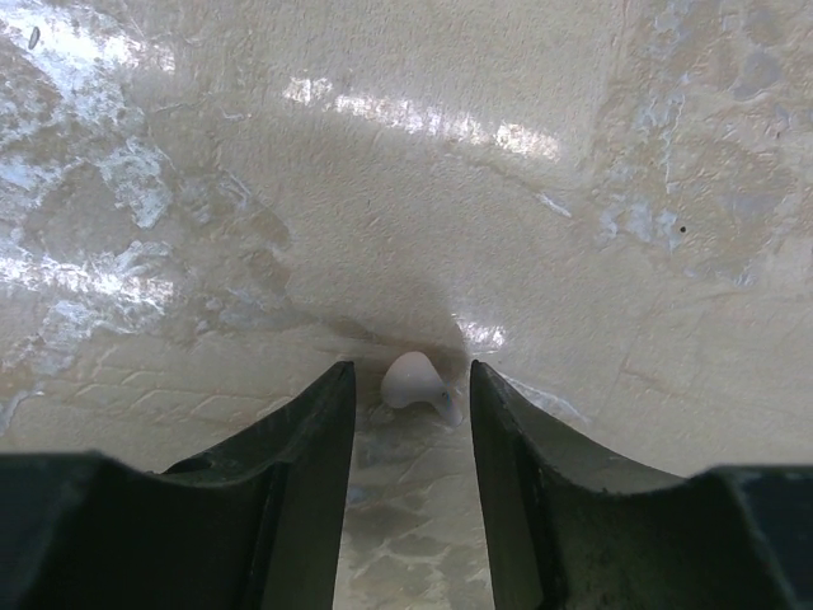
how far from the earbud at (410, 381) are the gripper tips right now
0.4 centimeters

